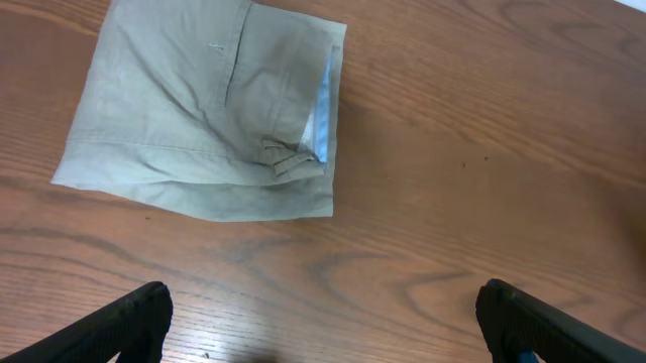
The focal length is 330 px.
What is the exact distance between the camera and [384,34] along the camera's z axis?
47.7 centimetres

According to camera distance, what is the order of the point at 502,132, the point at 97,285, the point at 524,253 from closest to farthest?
the point at 97,285 < the point at 524,253 < the point at 502,132

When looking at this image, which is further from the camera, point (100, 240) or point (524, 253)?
point (524, 253)

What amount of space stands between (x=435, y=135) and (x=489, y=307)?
399mm

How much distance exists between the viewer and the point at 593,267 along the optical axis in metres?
0.471

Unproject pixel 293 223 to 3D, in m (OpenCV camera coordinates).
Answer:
(-0.039, 0.050, 0.399)

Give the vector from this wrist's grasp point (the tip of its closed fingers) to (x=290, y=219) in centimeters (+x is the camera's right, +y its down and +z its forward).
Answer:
(-4.0, 1.0, 28.9)

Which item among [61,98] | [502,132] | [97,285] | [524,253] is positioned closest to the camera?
[97,285]

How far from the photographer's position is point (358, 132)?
1.439ft

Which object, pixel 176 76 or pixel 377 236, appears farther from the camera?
pixel 377 236

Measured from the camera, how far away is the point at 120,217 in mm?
362

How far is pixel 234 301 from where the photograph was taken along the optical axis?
1.212 feet

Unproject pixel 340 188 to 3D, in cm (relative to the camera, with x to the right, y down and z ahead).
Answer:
(1.9, 0.8, 41.9)

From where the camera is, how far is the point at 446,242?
43.4 cm

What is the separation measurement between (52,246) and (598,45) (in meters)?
0.843

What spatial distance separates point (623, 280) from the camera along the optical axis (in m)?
0.477

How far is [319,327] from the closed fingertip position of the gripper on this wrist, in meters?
0.318

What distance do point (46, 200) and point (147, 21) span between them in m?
0.226

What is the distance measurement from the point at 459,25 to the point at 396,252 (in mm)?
365

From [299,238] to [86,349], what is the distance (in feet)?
1.103

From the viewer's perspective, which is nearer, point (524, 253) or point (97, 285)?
point (97, 285)

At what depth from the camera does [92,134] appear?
13.32 inches

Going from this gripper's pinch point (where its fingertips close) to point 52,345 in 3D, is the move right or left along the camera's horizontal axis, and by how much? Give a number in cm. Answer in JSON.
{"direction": "left", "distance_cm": 4.8}

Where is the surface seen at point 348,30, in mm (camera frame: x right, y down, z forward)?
(33, -215, 465)

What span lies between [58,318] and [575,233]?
661 mm

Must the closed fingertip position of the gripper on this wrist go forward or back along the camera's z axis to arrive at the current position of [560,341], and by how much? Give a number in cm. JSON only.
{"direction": "back", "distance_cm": 3.1}

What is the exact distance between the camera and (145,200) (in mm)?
356
